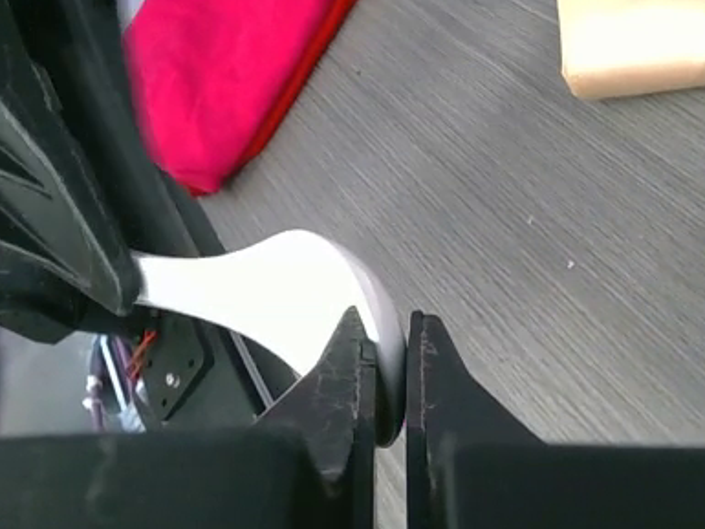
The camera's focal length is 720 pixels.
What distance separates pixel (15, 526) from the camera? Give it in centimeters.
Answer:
roughly 3.3 cm
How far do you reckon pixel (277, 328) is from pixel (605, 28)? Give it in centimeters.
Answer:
roughly 22.1 cm
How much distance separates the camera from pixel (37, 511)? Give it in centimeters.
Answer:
roughly 3.4 cm
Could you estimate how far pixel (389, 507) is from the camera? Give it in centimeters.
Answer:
roughly 38.1 cm
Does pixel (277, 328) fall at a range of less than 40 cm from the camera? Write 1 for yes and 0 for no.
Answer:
1
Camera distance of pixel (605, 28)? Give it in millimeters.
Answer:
roughly 306 mm
